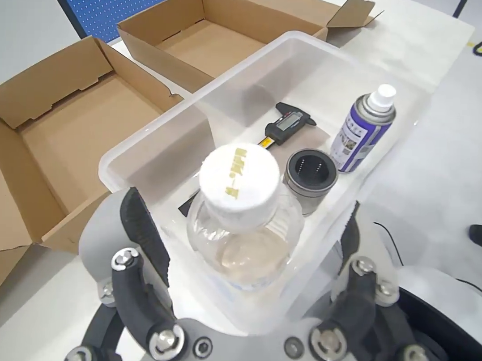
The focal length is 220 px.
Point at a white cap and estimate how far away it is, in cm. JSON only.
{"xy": [381, 100], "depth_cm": 20.0}
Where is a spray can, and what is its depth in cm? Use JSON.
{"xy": [371, 116], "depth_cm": 21.0}
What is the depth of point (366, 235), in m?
0.101
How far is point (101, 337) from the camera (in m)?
0.072
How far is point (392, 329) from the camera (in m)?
0.073
